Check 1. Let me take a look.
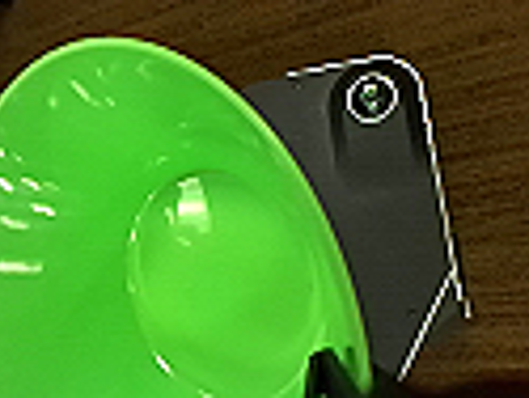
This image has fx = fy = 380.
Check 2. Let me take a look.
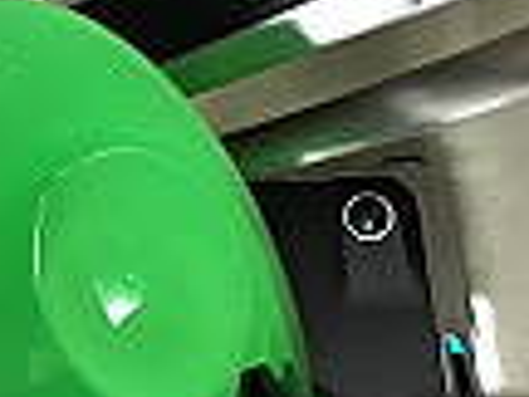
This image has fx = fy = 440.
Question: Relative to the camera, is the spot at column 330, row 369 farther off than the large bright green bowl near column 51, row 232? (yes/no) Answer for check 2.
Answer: yes

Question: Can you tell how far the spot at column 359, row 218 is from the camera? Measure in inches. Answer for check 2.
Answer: 20.9 inches

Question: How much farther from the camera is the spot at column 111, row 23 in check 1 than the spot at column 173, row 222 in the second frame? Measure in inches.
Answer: 30.3 inches

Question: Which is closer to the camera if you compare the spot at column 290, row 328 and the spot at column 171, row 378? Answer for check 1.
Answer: the spot at column 290, row 328

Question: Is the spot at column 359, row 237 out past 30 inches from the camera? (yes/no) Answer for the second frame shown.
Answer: no

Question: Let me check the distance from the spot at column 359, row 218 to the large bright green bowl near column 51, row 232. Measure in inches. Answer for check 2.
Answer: 15.7 inches

